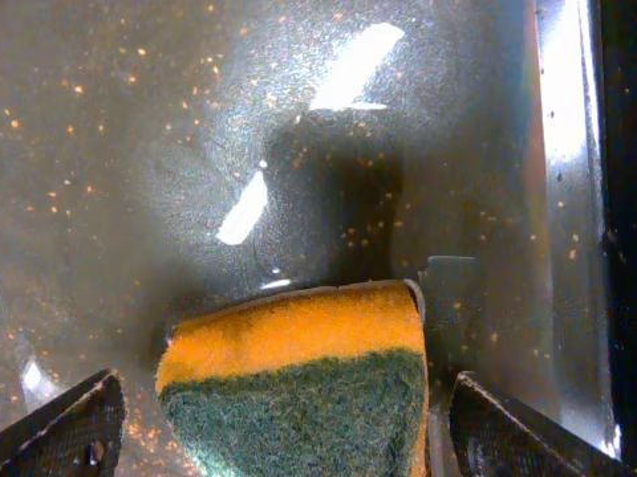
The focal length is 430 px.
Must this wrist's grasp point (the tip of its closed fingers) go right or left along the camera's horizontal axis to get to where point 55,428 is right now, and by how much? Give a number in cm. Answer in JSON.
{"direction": "left", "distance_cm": 3.5}

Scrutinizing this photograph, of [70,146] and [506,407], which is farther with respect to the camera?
[70,146]

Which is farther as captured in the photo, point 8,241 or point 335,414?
point 8,241

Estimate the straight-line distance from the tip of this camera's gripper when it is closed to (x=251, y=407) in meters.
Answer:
0.015

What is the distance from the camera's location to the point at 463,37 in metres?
0.092

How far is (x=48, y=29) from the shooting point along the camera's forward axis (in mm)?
93

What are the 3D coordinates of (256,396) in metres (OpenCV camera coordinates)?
(-0.012, 0.030, 0.081)

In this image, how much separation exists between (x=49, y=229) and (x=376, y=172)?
8.0 cm

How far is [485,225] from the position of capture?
0.100 metres

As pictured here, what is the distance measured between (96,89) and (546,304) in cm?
11.5

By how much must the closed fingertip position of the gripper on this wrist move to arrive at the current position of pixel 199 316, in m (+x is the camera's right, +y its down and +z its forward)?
(-0.022, -0.015, 0.010)

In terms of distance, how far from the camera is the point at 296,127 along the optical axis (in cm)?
9.6

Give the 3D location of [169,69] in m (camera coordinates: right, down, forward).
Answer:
(-0.034, -0.038, 0.094)

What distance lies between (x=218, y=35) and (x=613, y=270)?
0.098m

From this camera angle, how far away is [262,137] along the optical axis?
0.097 metres

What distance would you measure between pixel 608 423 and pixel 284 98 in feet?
0.337

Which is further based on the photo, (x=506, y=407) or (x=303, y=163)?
(x=303, y=163)

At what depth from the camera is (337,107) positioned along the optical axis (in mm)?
95

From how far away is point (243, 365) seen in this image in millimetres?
85

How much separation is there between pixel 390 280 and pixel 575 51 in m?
0.062

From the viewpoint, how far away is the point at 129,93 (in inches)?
3.75

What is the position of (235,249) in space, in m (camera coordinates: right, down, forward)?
(-0.020, 0.003, 0.102)

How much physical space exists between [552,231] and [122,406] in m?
0.104

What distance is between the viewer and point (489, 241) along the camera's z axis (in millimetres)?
100
